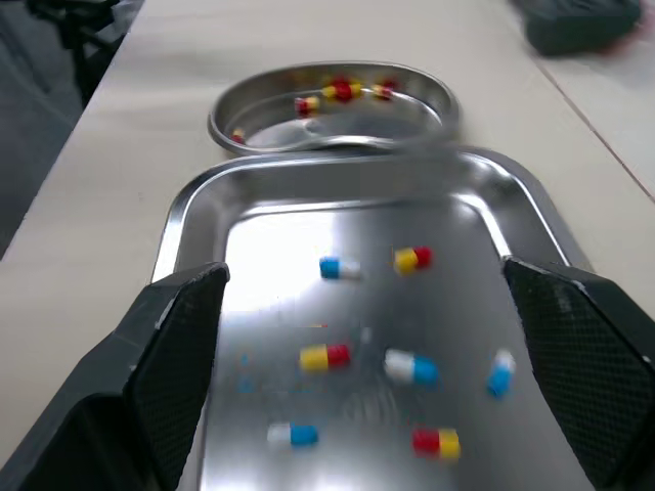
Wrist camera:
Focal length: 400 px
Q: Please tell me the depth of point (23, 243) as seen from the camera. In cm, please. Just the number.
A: 23.9
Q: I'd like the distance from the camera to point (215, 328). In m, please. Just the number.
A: 0.089
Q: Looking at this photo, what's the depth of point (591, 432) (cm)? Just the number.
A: 6.9
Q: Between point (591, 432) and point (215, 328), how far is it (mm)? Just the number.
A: 76
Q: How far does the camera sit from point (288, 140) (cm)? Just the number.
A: 30.5
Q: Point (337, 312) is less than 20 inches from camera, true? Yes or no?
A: yes
